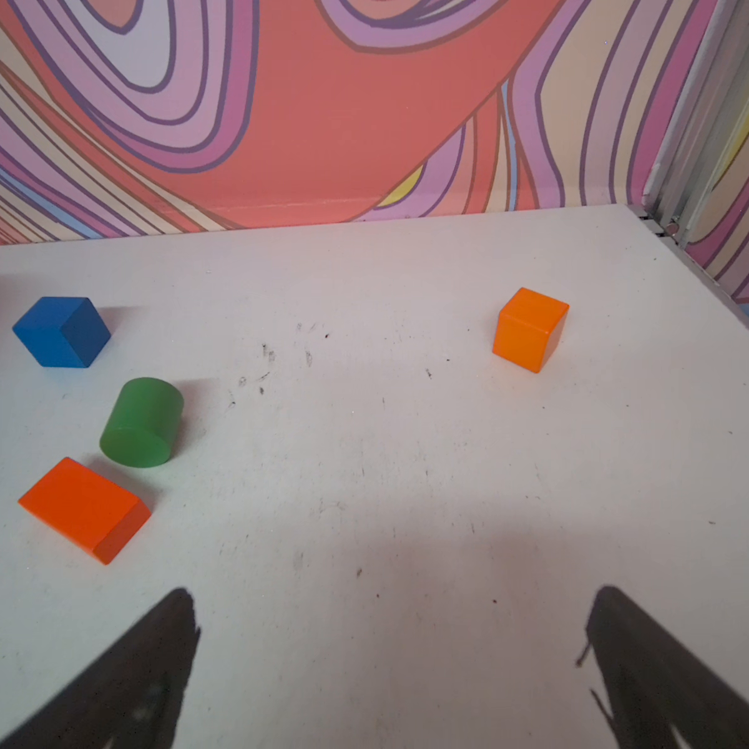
(1) Looking at the gripper, is the orange cube off to its left or its right?
Solution: Right.
(2) How far forward until the jaws are level with the orange cube?
Solution: 15.6 cm.
(3) Are the gripper fingertips closer than 29 cm to the green cylinder? Answer yes or no.
Solution: Yes.
